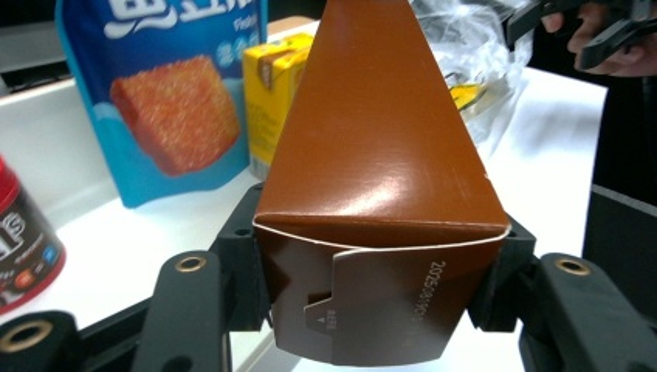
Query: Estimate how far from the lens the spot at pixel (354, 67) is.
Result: 13.5cm
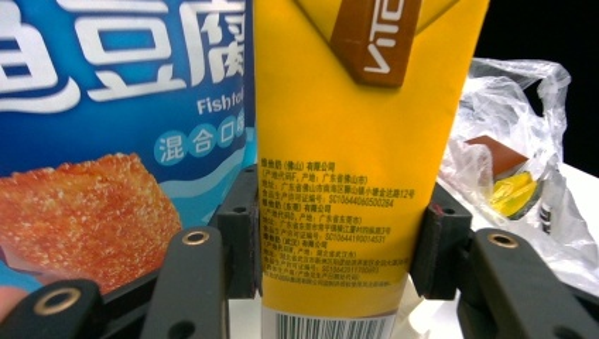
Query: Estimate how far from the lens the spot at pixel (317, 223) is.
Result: 7.9cm
